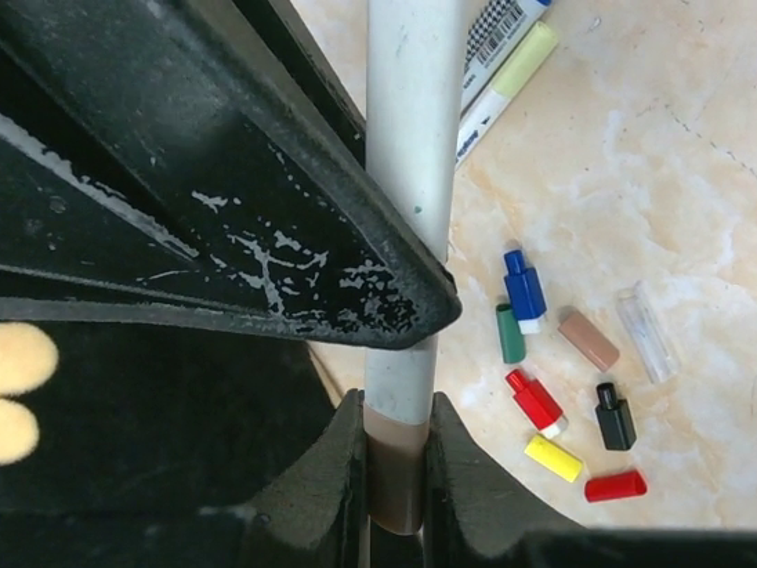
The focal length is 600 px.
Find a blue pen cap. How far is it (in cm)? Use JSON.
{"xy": [522, 284], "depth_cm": 28.8}
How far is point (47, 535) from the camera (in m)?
0.034
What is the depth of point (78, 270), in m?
0.079
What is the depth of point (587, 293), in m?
0.281
